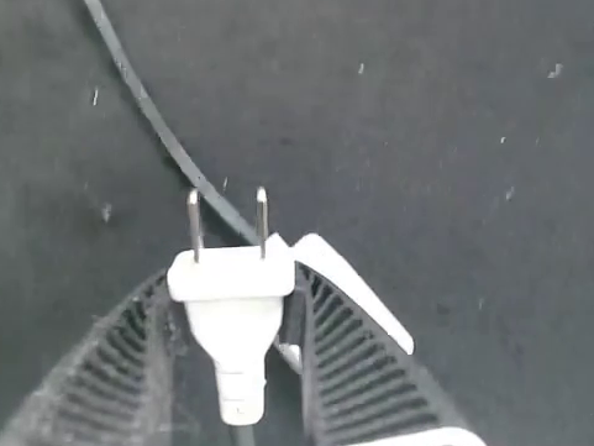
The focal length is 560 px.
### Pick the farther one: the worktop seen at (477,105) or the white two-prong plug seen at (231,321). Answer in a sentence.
The worktop, it's more distant.

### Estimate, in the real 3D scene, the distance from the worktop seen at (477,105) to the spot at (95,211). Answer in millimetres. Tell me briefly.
Just about 153 millimetres.

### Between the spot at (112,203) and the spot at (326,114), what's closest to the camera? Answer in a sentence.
The spot at (112,203) is the nearer one.

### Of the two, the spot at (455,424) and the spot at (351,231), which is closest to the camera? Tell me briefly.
The spot at (455,424), by the look of it.

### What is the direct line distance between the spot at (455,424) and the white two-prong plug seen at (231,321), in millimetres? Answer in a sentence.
The distance is about 48 millimetres.

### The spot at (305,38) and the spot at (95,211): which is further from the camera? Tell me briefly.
Probably the spot at (305,38).

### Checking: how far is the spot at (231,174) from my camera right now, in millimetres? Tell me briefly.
193 millimetres or so.

